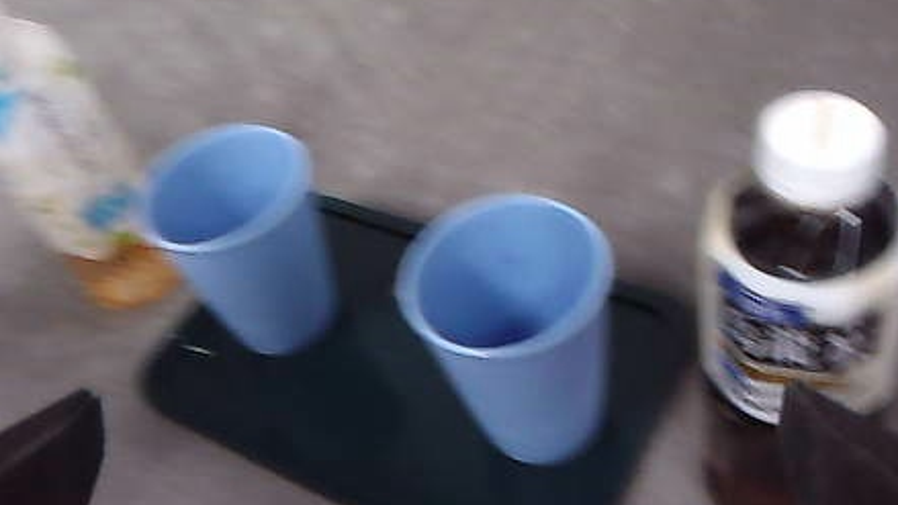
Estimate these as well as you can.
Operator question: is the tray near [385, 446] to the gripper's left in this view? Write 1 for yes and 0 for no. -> 1
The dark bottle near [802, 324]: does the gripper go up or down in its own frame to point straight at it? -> down
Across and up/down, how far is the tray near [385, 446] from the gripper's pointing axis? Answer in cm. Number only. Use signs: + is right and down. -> -2.6, +20.1
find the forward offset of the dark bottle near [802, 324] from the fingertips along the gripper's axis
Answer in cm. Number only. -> 13.1
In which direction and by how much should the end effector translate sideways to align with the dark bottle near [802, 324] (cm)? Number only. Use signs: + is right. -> +10.4
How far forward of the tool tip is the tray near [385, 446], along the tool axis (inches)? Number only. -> 10.5
